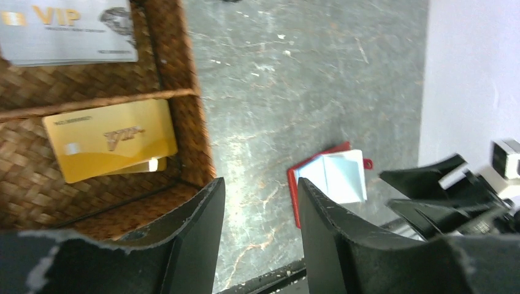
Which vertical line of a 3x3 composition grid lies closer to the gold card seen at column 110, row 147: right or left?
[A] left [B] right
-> A
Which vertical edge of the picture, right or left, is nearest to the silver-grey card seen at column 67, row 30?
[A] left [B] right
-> A
